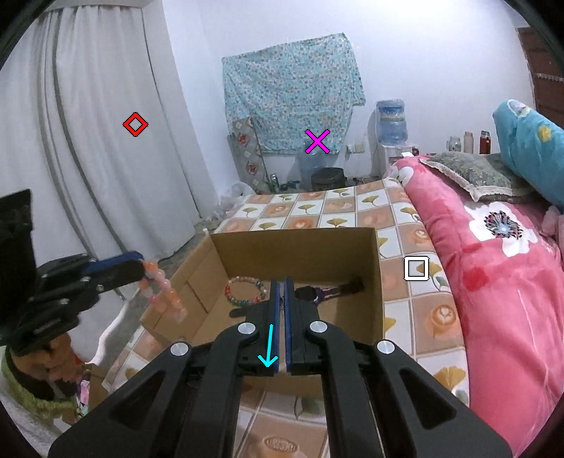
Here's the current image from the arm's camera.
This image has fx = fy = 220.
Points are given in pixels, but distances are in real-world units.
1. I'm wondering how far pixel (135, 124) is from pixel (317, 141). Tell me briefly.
Between pixel (317, 141) and pixel (135, 124), the distance is 158.4 centimeters.
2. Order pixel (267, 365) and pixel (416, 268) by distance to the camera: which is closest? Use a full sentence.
The nearer to the camera, of pixel (267, 365) and pixel (416, 268), is pixel (267, 365).
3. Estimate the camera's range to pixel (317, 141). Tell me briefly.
From the lens, pixel (317, 141) is about 187.8 centimeters away.
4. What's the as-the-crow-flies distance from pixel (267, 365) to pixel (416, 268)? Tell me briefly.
Straight-line distance, pixel (267, 365) to pixel (416, 268): 35.4 centimeters.
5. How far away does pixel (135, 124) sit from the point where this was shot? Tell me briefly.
The range from the camera to pixel (135, 124) is 120.8 centimeters.
